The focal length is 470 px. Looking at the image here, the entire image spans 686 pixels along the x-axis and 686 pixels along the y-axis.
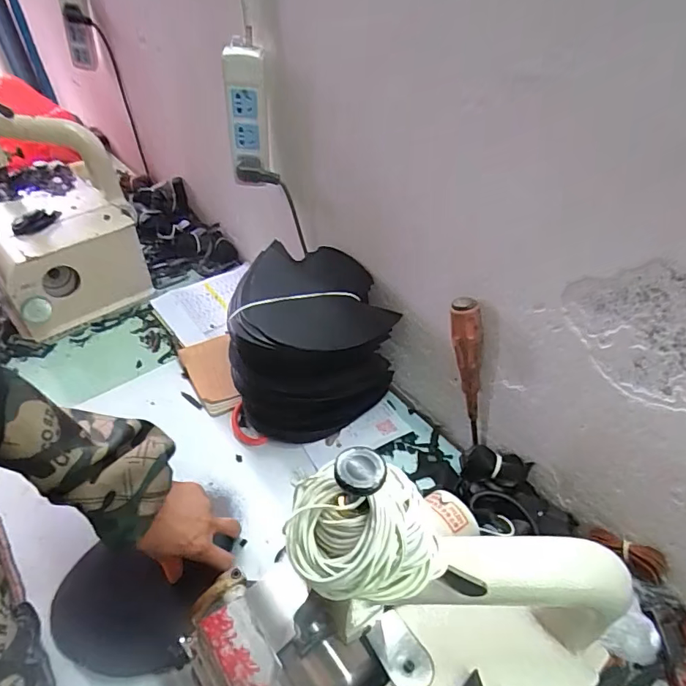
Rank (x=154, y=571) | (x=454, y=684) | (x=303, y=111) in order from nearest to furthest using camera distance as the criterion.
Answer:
(x=454, y=684) → (x=154, y=571) → (x=303, y=111)

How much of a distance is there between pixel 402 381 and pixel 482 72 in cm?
40.9

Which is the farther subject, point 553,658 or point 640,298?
point 640,298

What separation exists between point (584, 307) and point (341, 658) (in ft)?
1.18

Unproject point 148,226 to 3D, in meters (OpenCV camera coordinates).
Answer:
(-0.405, -0.236, 0.990)

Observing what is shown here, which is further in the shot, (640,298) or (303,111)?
(303,111)

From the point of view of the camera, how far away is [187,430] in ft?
2.14

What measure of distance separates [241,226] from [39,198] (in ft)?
2.08

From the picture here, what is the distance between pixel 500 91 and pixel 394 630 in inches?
26.74

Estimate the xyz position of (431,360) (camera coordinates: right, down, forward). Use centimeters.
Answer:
(11.7, 2.6, 64.3)

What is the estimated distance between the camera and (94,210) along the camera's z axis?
803 millimetres

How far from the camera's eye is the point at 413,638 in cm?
35.1

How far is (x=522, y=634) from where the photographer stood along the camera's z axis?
1.176ft

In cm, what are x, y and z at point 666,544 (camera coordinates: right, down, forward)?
(31.8, 20.0, 46.8)

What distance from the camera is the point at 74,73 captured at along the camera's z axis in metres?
1.17

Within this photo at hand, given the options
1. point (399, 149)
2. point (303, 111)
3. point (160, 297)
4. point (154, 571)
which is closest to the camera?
point (154, 571)

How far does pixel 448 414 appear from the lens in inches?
25.98

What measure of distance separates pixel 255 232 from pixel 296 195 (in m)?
0.58

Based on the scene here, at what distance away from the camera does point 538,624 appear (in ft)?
1.20

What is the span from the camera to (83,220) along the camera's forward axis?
0.78m

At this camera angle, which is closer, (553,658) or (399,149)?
(553,658)

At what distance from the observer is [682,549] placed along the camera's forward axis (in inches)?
17.97

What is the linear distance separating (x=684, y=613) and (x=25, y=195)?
1.10m
